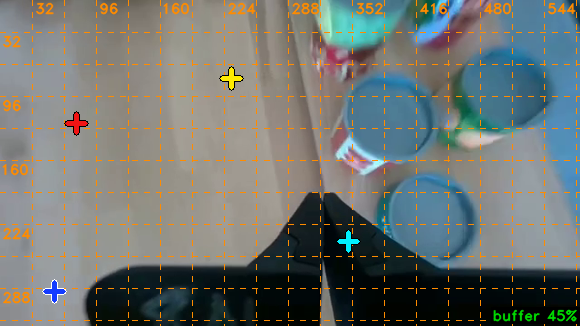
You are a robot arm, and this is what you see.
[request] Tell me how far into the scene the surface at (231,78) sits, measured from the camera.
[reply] 31.4 cm
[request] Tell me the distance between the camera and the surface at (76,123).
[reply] 29.9 cm
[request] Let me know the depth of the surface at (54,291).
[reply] 26.1 cm
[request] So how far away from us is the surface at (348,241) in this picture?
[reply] 7.1 cm
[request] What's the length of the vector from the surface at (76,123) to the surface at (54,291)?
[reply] 16.0 cm
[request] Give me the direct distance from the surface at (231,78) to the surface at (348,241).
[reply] 27.6 cm
